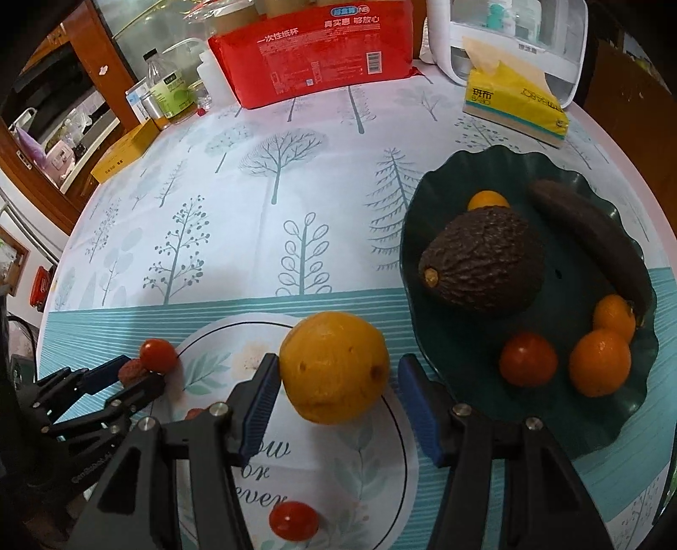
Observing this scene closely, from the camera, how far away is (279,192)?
21.4 cm

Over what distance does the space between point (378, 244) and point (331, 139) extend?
14.5 cm

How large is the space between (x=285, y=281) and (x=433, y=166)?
16.2 centimetres

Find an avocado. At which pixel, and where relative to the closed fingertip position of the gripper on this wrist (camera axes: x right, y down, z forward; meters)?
[482,262], offset (0.062, -0.049, -0.028)

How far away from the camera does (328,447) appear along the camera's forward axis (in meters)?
0.13

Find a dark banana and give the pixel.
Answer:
[593,241]

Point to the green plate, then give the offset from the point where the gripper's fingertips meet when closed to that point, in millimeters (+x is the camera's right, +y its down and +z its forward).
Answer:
[423,237], offset (49, -68, 16)

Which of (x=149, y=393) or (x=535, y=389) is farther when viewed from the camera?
(x=149, y=393)

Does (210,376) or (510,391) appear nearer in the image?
(510,391)

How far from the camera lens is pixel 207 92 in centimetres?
32.9

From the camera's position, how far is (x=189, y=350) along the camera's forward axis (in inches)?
6.48

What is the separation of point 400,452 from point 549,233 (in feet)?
0.62

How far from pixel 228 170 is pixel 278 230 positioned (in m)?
0.13

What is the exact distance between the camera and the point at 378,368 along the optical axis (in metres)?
0.11

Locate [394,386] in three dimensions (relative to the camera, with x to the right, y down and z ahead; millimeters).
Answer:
(31, 54, 136)

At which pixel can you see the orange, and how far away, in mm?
[334, 367], 100 mm

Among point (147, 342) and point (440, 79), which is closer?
point (147, 342)

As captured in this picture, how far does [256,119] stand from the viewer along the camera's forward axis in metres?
0.29

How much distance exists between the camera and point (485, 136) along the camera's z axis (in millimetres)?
212

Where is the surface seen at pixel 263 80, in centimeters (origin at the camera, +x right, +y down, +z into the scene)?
(-10.8, -29.7, 26.4)

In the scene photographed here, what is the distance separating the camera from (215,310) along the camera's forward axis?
17.5 cm
